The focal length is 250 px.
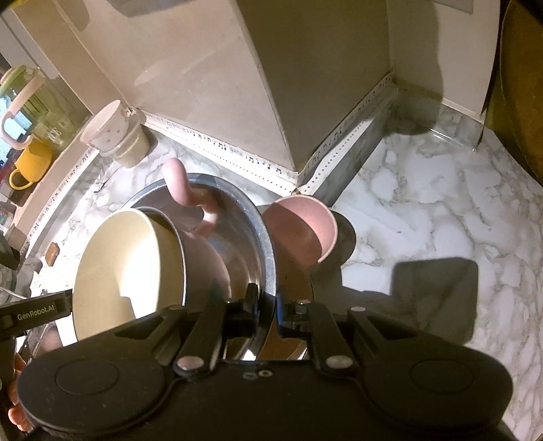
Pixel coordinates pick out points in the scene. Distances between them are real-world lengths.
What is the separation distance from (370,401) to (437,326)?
22.6 centimetres

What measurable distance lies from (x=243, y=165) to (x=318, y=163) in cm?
8.7

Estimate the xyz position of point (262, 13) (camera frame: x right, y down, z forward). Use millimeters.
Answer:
(-3, -135, 115)

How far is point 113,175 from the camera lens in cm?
48.3

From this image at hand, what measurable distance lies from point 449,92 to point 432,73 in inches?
1.37

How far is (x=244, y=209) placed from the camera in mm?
154

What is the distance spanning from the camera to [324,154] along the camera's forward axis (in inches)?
10.11

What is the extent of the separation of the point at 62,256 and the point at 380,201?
24.29 inches

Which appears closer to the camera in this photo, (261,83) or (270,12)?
(270,12)

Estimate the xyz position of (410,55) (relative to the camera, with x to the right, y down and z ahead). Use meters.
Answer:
(0.193, -0.235, 0.239)

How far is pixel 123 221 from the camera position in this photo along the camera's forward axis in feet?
0.485

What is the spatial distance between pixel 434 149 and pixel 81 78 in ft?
2.184

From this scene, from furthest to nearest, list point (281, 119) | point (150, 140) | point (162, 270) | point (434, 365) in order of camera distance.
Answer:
1. point (150, 140)
2. point (281, 119)
3. point (162, 270)
4. point (434, 365)

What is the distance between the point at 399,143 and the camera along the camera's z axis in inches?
12.17

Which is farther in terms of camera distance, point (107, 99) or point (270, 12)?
point (107, 99)

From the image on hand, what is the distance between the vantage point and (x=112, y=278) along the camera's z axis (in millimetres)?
155

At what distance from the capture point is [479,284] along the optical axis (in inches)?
7.80

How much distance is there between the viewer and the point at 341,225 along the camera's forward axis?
281 mm

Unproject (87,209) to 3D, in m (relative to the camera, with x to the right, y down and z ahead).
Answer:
(-0.407, -0.045, 0.463)

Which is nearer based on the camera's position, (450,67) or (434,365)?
(434,365)

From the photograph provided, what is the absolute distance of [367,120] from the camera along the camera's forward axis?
0.272 meters

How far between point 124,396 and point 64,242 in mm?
602

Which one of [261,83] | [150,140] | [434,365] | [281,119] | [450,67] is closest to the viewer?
[434,365]
